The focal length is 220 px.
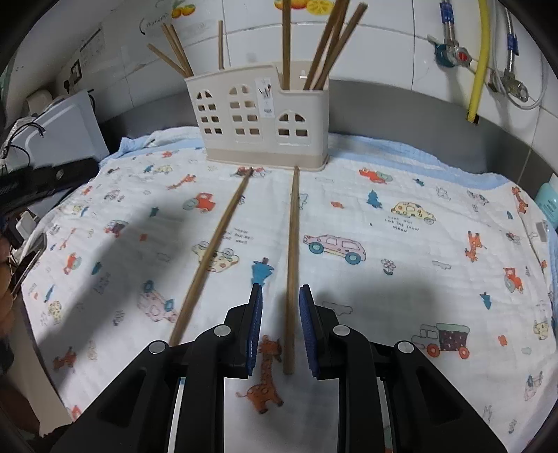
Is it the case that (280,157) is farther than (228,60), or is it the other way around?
(228,60)

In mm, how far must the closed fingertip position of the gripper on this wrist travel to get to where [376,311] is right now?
73

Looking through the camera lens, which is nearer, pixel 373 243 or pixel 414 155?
pixel 373 243

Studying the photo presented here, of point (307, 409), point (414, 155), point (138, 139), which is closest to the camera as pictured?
point (307, 409)

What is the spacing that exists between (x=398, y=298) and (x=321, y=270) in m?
0.067

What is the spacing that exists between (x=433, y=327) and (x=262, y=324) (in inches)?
5.11

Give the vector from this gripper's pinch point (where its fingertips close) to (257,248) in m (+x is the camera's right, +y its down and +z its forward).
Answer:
(-0.019, -0.026, 0.056)

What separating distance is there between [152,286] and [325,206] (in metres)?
0.187

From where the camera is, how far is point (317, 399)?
10.2 cm

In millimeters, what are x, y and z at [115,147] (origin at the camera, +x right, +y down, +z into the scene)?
(-526, -288, 501)

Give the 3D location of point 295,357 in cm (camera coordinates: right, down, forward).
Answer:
(1.1, 7.8, 12.3)

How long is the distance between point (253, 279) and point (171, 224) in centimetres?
12.4

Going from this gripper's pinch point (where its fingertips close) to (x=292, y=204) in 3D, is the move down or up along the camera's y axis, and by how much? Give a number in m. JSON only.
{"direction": "up", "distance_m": 0.070}

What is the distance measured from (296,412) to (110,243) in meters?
0.270

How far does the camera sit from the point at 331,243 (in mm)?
185

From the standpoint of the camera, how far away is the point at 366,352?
0.065 metres

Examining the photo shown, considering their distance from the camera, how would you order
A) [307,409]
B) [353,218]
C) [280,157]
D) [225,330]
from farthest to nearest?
[280,157]
[353,218]
[307,409]
[225,330]

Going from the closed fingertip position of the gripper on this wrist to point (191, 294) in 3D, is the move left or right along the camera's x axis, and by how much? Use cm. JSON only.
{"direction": "left", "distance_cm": 7.0}

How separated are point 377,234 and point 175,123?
0.471 metres

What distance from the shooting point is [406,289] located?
146 millimetres

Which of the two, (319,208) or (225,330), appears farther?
(319,208)

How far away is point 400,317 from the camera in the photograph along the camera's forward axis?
0.432 feet

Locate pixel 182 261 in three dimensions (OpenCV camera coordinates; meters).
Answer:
(-0.089, 0.023, 0.184)

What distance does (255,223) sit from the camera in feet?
0.684

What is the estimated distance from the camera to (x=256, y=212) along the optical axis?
22.1cm

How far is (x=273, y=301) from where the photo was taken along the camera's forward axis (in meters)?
0.151

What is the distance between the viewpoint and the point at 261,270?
0.171 metres
